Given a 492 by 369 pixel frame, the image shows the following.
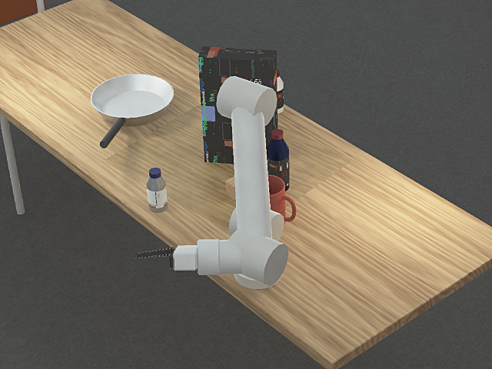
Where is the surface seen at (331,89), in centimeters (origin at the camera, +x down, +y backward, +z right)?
(-39.2, -473.9, 35.4)

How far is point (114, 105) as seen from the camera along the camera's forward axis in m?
3.339

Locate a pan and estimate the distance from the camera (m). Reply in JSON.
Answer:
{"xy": [131, 101], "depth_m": 3.353}

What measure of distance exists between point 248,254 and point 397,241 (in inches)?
27.32

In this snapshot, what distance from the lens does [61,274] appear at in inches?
151.30

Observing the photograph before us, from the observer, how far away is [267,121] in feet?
7.930

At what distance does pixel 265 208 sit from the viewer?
7.460 feet

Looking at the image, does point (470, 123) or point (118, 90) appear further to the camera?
point (470, 123)

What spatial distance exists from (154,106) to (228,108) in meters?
0.966

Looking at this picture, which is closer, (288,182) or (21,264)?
(288,182)

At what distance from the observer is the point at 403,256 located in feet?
9.045

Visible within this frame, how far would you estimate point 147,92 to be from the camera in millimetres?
3392

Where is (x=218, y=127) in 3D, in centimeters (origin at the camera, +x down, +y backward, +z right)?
(-15.1, -302.5, -7.2)

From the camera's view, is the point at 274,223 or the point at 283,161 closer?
the point at 274,223

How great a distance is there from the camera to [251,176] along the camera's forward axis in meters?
2.296

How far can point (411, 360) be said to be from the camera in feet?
11.374

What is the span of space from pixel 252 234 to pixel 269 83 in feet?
2.530

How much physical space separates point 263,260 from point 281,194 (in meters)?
0.619
